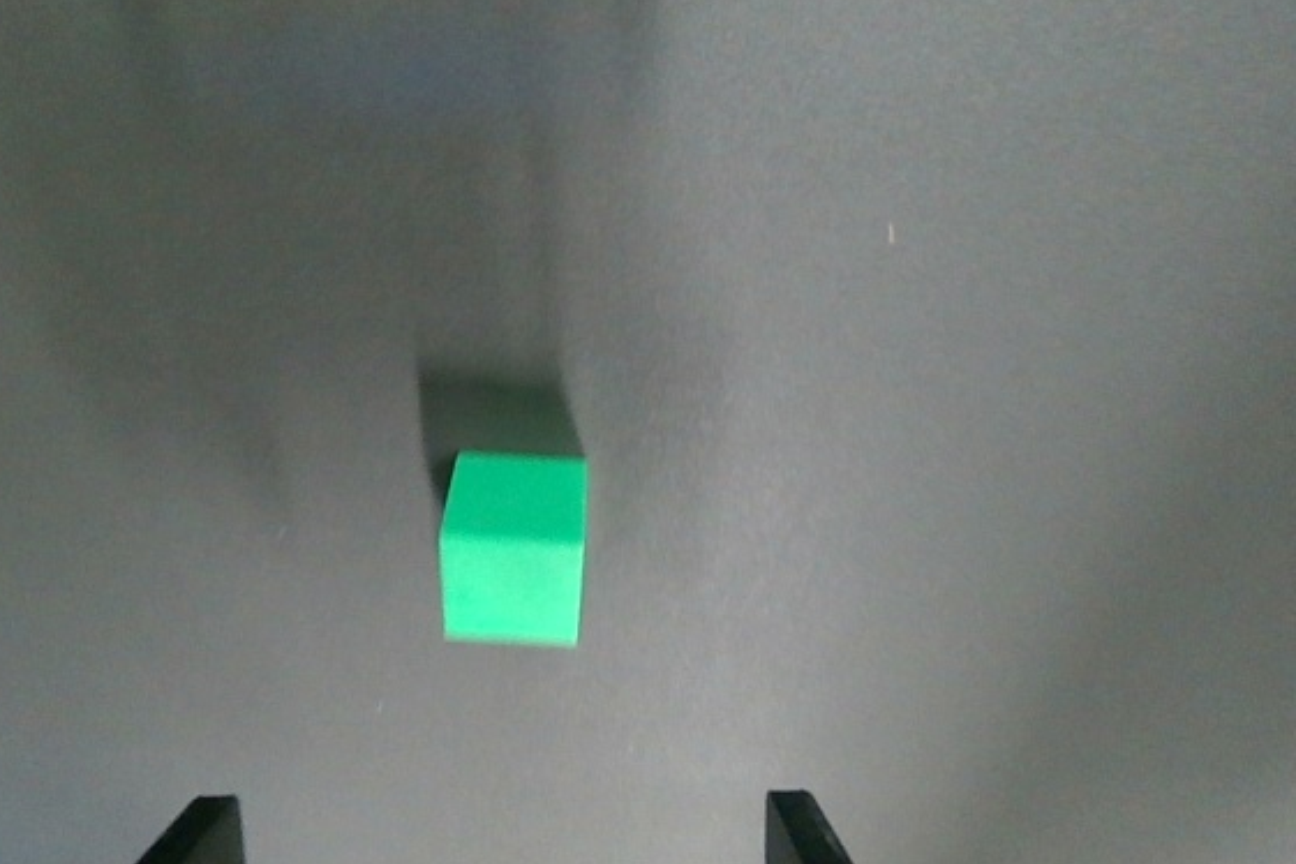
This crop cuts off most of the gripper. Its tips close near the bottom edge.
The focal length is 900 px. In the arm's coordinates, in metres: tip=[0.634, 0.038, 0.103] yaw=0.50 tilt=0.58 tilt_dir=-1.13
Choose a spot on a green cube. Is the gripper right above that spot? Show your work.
Green cube: at (514, 537)
Where the gripper would land: (530, 577)
Gap right in the picture ≈ -0.004 m
Gap up in the picture ≈ 0.011 m
Picture right, in the arm's axes = (cos(yaw), sin(yaw)) = (cos(0.50), sin(0.50)) = (0.878, 0.479)
Picture up, in the arm's axes = (-sin(yaw), cos(yaw)) = (-0.479, 0.878)
Move = gap right × picture right + gap up × picture up = -0.004 × (0.878, 0.479) + 0.011 × (-0.479, 0.878) = (-0.009, 0.008) m
Goal = tip + move = (0.634, 0.038) + (-0.009, 0.008) = (0.625, 0.046) m
Distance to move = √((-0.009)² + 0.008²) = 0.012 m
Lined up (within 0.02 m)? 0.012 < 0.02, so yes
